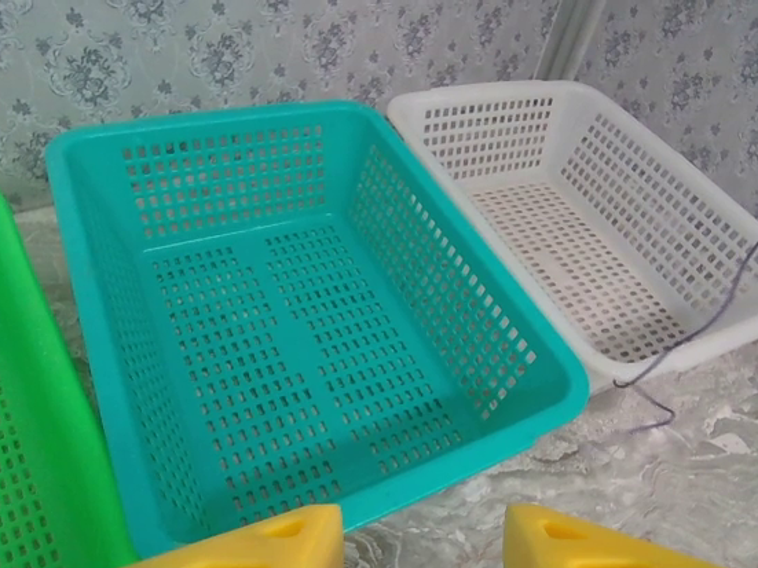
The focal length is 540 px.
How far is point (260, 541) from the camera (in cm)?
7.5
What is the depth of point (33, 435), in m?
0.346
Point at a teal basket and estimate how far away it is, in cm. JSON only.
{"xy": [308, 336], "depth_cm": 44.0}
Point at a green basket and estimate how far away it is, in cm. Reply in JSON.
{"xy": [46, 521], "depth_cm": 32.1}
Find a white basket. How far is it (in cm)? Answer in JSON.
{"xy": [621, 239], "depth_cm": 58.5}
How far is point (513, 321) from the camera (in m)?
0.368
